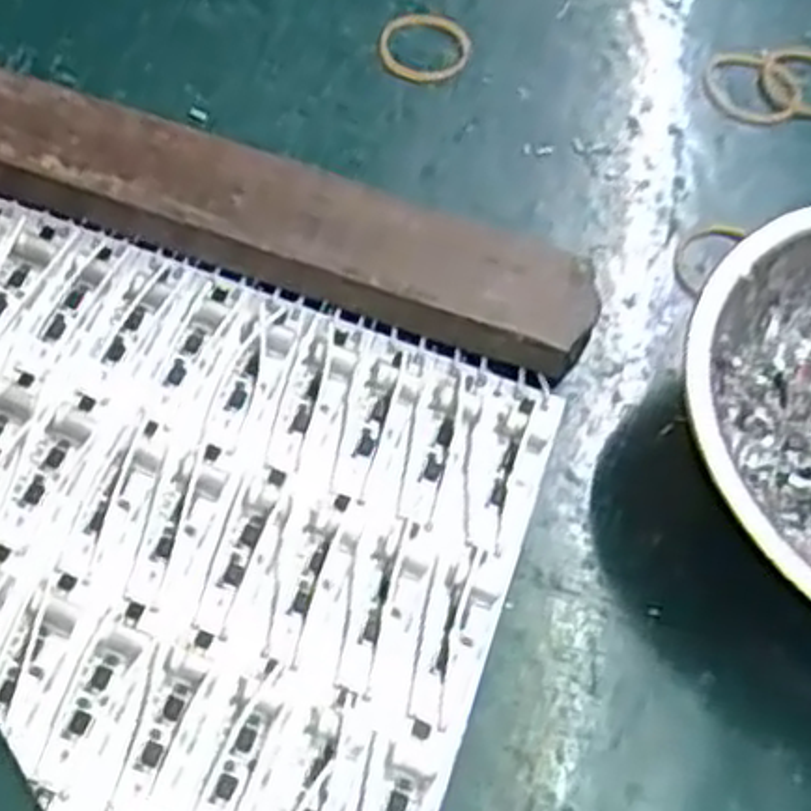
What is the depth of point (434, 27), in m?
0.384
